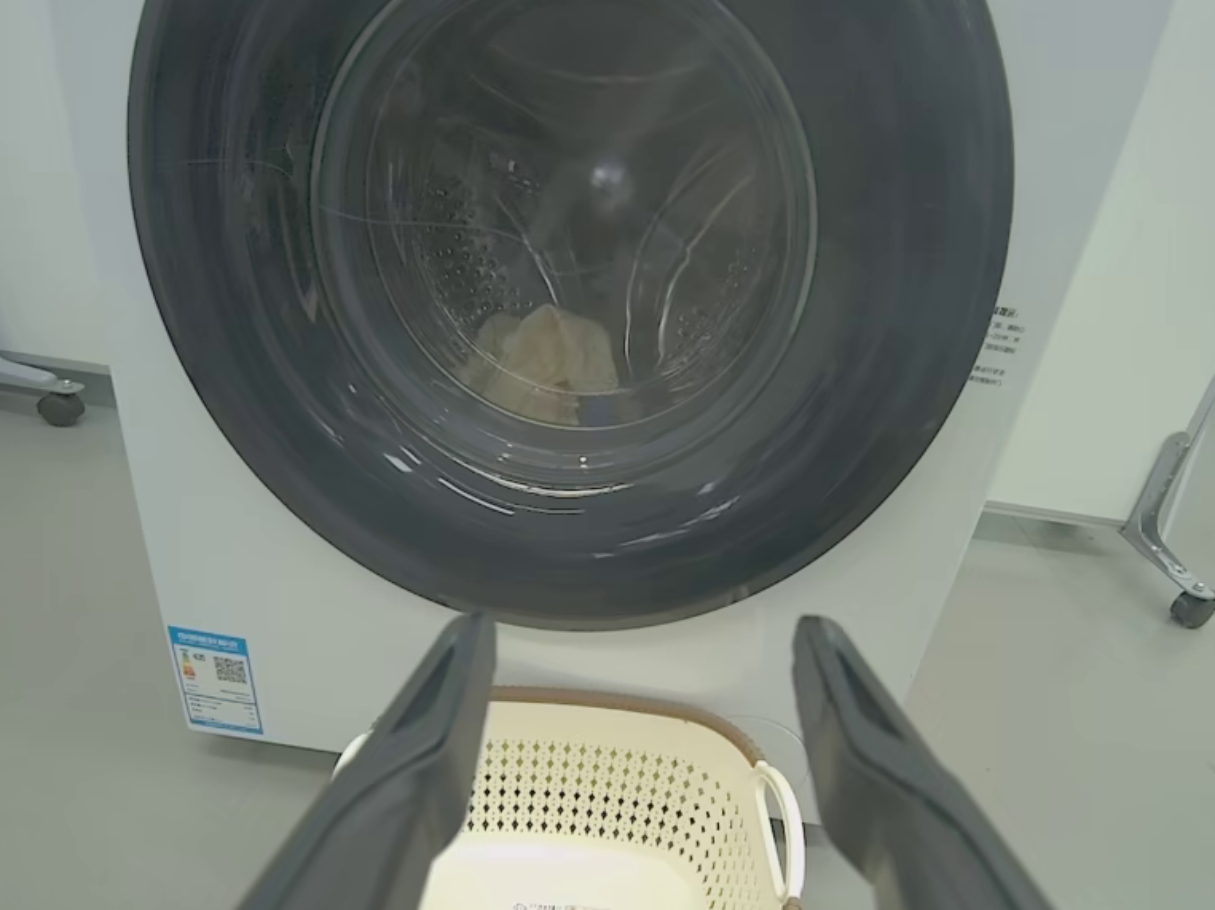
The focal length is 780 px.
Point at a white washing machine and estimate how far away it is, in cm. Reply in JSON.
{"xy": [621, 204], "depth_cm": 45.4}
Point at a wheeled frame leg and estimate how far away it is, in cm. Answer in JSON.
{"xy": [1195, 603], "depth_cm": 107.3}
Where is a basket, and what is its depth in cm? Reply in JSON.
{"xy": [608, 874], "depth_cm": 59.6}
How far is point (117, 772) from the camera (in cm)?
62.5
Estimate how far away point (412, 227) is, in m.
0.468
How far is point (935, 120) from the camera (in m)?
0.364
